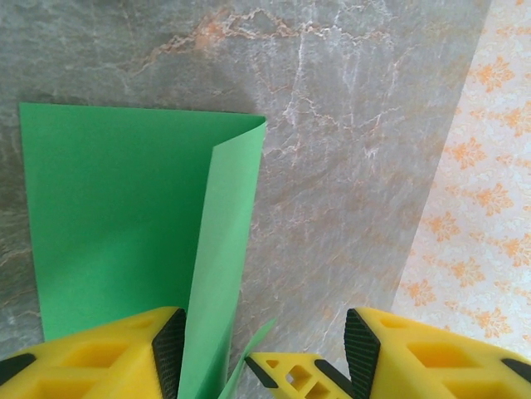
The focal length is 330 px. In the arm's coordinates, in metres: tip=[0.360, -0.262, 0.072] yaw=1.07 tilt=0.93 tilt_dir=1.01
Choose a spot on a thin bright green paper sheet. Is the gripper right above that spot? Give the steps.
Thin bright green paper sheet: pixel (141, 194)
Spot straight below the gripper: (148, 251)
Offset right in the image ~ 0.002 m
Offset up in the image ~ 0.023 m
Image right, in the arm's axes = (cos(yaw), sin(yaw)) = (cos(1.07), sin(1.07)) = (0.480, 0.877)
Image up, in the arm's axes = (-sin(yaw), cos(yaw)) = (-0.877, 0.480)
Move = offset right * image right + offset up * image up = 0.002 * (0.480, 0.877) + 0.023 * (-0.877, 0.480) = (-0.019, 0.013) m
New position = tip + move = (0.360, -0.262) + (-0.019, 0.013) = (0.341, -0.249) m
Distance to move = sqrt((-0.019)**2 + 0.013**2) = 0.023 m
Lined up (within 0.02 m)? 0.023 >= 0.02, so no
